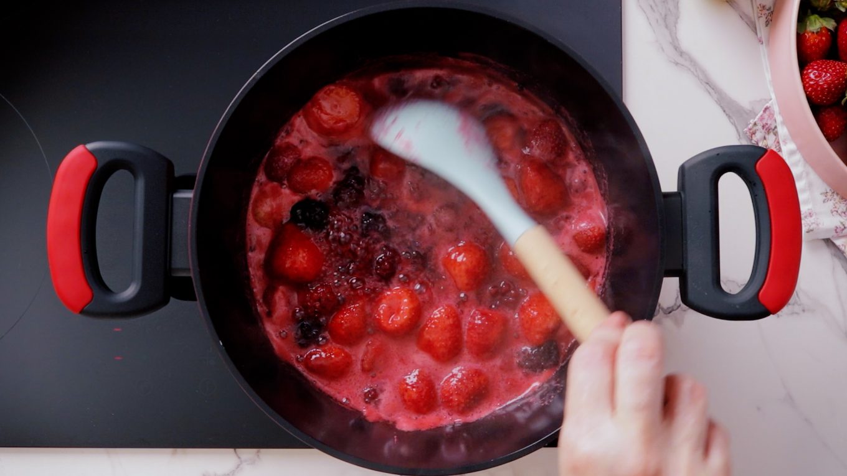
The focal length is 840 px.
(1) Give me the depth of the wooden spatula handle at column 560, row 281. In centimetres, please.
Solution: Roughly 40.8 centimetres.
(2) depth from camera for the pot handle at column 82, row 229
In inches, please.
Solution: Roughly 16.1 inches.
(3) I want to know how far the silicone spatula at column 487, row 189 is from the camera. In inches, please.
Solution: Roughly 18.9 inches.
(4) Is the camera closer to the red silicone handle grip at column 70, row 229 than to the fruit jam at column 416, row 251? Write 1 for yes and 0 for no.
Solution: 1
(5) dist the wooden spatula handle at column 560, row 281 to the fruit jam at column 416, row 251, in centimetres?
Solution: Roughly 13.0 centimetres.
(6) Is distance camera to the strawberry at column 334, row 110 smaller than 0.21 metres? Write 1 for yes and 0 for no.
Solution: 0
